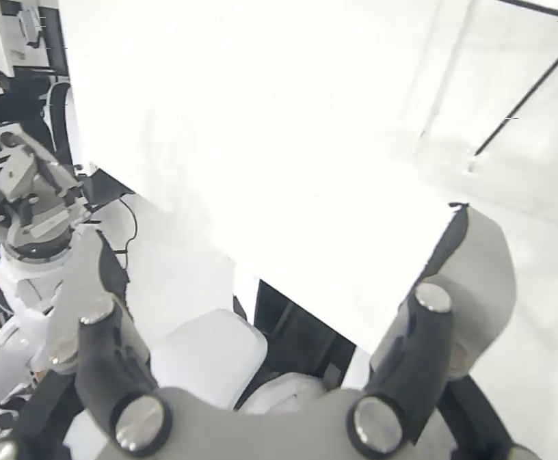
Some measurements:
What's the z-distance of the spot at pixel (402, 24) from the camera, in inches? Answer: Maybe 7.6in.
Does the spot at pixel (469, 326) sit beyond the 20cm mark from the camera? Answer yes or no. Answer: No.
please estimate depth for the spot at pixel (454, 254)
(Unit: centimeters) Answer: Somewhere near 9.0cm.
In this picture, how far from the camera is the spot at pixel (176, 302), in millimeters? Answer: 2289mm from the camera.
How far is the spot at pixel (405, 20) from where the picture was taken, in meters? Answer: Maybe 0.191m.
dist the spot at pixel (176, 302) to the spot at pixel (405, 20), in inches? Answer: It comes to 92.5in.
